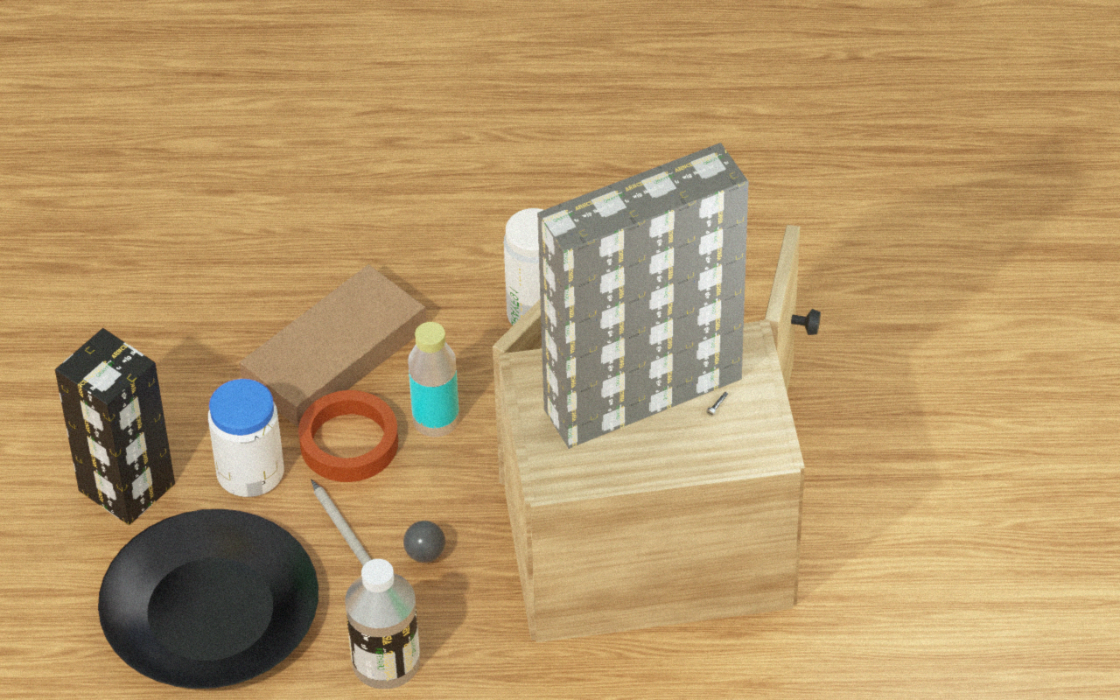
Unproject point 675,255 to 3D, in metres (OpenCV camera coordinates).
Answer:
(0.106, -0.087, 3.315)

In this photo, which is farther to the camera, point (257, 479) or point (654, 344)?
point (257, 479)

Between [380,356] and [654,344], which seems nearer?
[654,344]

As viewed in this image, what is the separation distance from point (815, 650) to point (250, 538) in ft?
1.903

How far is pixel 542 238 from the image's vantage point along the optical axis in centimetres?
328.2

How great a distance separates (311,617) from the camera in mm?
3582

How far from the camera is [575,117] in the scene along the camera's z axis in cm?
403.7

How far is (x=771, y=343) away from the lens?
3535mm

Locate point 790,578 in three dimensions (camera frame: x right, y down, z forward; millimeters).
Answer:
(227, 225, 3568)

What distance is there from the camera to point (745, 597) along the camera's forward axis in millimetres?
3580

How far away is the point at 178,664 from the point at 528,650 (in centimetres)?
34.5

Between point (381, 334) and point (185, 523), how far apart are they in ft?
0.988

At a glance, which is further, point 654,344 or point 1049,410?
point 1049,410

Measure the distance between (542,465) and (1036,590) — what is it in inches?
21.16

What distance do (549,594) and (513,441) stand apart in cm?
16.1

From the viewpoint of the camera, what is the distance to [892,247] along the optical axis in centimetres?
390.8

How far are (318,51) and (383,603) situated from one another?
0.871 metres

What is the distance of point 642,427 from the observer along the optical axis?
3472 millimetres

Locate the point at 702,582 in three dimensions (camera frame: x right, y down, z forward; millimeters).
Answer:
(139, 228, 3550)

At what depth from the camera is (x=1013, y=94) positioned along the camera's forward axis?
13.278ft

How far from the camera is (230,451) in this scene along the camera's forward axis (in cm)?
364.6
